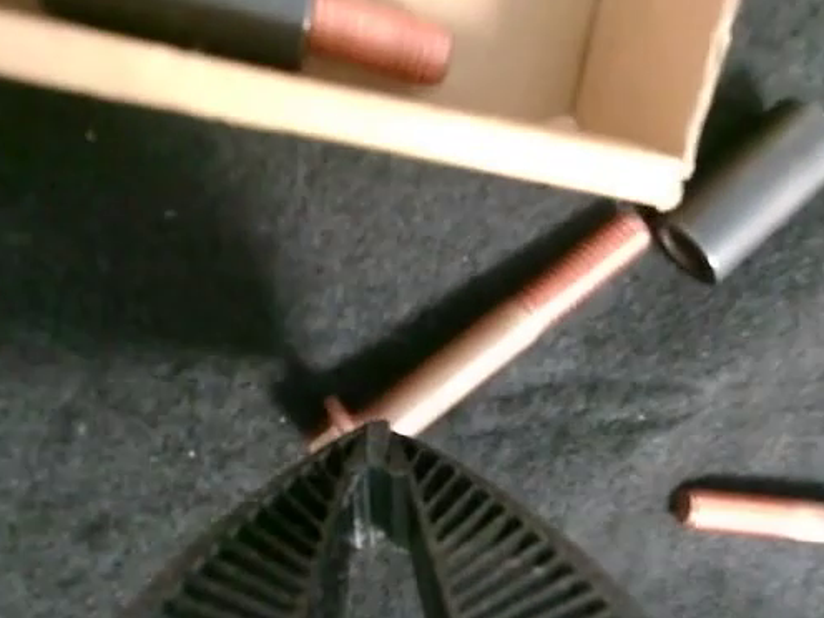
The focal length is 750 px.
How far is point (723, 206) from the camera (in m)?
0.130
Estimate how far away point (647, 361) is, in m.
0.143
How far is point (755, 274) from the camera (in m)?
0.142
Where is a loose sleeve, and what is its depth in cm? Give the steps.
Position in the image: (756, 181)
Opposite edges: (721, 157), (784, 223)
Apparent size = √((784 − 721)² + (223 − 157)²) = 91 px
Physical size ≈ 1.6 cm
Distance from the camera = focal length × physical size ÷ apparent size = 750 × 1.6 ÷ 91 = 13.2 cm
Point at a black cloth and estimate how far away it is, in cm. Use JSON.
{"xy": [140, 289], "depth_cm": 12.1}
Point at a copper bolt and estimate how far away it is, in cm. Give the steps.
Position in the image: (495, 331)
Opposite edges: (358, 426), (650, 237)
Apparent size = √((650 − 358)² + (426 − 237)²) = 348 px
Physical size ≈ 6.0 cm
Distance from the camera = focal length × physical size ÷ apparent size = 750 × 6.0 ÷ 348 = 12.9 cm
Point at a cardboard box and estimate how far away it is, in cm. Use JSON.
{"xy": [637, 107], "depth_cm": 11.6}
